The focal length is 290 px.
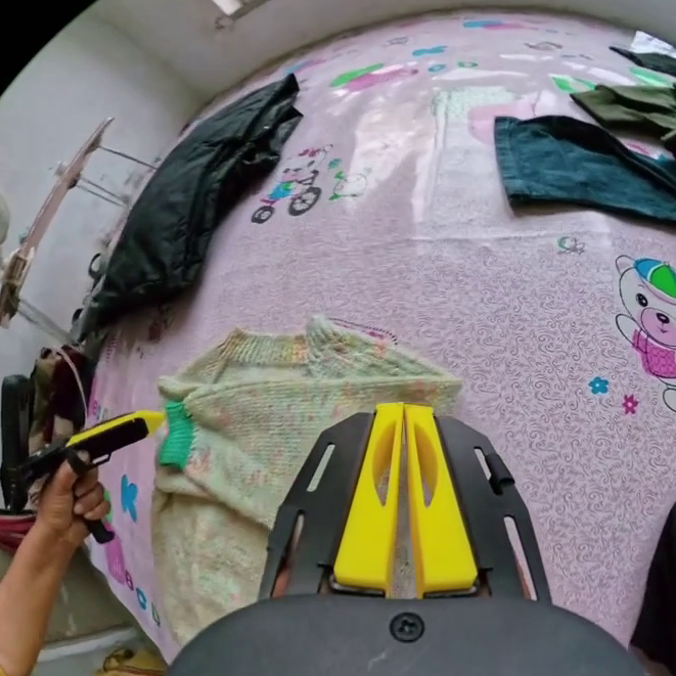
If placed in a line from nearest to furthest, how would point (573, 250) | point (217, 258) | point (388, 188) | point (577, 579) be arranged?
point (577, 579)
point (573, 250)
point (388, 188)
point (217, 258)

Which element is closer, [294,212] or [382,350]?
[382,350]

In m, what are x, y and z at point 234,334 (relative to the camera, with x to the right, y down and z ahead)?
(-0.124, -0.007, 0.343)

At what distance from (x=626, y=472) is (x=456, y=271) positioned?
8.93 inches

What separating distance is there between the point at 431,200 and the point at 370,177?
0.349 feet

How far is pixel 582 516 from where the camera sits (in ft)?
0.420

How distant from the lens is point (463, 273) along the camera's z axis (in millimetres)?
251

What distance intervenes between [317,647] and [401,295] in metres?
0.268

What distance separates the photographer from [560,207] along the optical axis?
8.99 inches

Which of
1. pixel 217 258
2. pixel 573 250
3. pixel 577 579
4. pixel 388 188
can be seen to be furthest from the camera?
pixel 217 258

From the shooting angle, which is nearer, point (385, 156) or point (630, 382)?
point (630, 382)

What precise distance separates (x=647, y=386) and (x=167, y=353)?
0.625 metres

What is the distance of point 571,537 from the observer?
0.126m

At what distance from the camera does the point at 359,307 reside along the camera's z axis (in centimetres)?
29.2

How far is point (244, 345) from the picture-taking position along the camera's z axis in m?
0.337

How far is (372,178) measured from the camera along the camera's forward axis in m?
0.365

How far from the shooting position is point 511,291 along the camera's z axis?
22.2 centimetres

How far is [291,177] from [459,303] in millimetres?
374

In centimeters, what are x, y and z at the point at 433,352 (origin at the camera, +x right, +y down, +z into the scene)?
(8.0, 1.0, 23.5)

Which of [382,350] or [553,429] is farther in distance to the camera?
[382,350]

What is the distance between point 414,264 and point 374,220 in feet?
0.290

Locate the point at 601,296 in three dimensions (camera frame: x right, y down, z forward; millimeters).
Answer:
(219, -51, 181)

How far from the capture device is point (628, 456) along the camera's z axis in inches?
5.01
